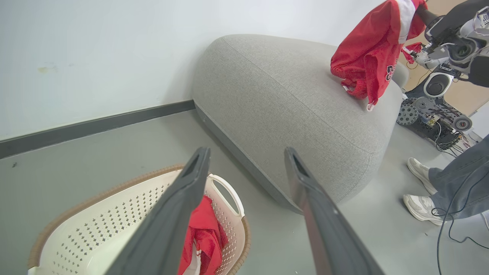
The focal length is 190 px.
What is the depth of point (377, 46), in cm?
40.0
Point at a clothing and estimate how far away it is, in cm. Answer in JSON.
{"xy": [206, 231], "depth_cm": 36.3}
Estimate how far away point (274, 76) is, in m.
0.447
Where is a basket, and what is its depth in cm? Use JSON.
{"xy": [82, 241], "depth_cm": 30.9}
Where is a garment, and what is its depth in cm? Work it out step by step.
Location: (364, 59)
Edge pixels: (354, 28), (398, 56)
Size in pixels = √((398 - 354)² + (56 - 28)²) = 52 px
Physical size ≈ 11.5 cm
Depth = focal length × physical size / size in pixels = 190 × 11.5 / 52 = 42.0 cm
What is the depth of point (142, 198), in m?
0.381
